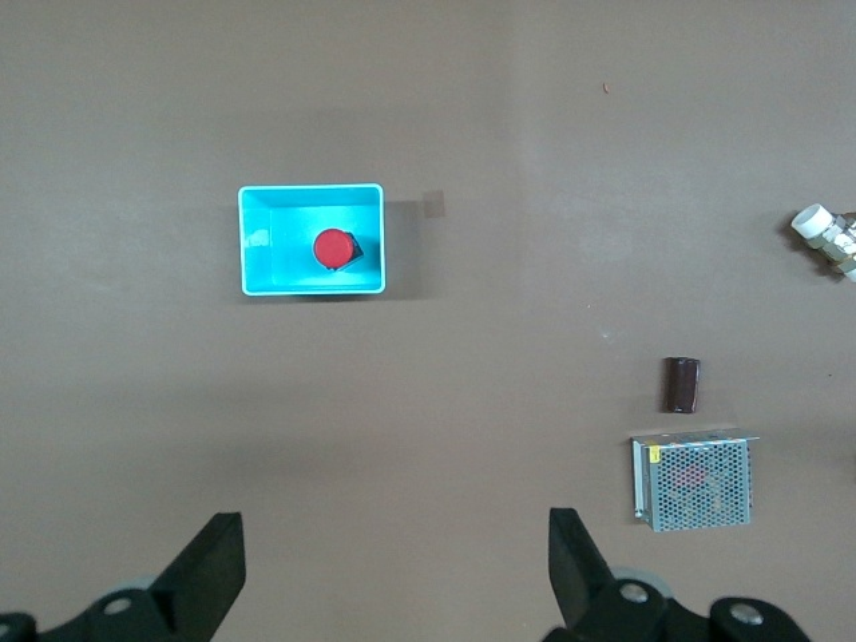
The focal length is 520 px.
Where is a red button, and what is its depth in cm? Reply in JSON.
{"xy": [335, 244], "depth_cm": 50.1}
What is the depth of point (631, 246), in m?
0.584
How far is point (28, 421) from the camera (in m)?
0.596
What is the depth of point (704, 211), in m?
0.582
